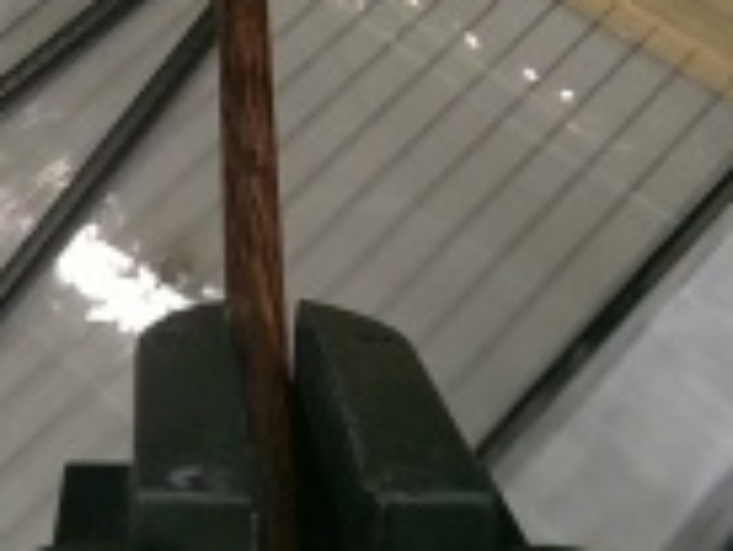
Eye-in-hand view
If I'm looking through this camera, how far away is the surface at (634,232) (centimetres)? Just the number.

25.1

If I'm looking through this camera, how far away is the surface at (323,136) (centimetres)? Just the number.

25.5

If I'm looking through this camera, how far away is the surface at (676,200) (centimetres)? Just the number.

25.5

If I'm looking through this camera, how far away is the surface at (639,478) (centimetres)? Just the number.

22.6

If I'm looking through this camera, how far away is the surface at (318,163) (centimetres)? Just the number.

25.2

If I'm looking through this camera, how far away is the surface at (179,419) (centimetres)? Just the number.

8.3

